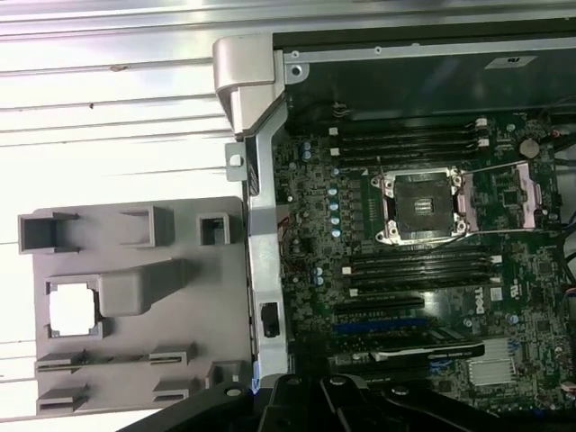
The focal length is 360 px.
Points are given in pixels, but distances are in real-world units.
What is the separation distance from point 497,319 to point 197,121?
0.37 meters

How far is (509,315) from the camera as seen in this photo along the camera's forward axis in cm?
35.7

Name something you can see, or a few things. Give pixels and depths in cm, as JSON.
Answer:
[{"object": "socket", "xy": [423, 205], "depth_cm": 35.8}, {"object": "cpu", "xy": [73, 309], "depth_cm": 34.6}, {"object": "green board", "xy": [315, 226], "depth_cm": 35.8}]

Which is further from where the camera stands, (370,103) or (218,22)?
(218,22)

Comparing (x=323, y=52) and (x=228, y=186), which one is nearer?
(x=323, y=52)

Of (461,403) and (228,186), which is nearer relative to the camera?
(461,403)

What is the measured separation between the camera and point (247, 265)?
36.4 centimetres

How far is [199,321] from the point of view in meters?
0.36

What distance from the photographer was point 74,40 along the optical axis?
378 millimetres

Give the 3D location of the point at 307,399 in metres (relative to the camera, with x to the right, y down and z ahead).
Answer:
(0.006, 0.051, 0.101)

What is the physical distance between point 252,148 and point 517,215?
0.973 feet

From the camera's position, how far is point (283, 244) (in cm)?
35.3

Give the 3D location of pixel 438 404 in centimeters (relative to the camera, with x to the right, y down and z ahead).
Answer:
(4.4, 5.4, 10.3)

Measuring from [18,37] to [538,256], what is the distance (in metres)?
0.59

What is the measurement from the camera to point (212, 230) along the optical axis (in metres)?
0.36

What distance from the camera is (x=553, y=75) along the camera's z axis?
27.9cm

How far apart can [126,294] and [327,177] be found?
0.22 m

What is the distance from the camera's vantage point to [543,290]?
0.36 m
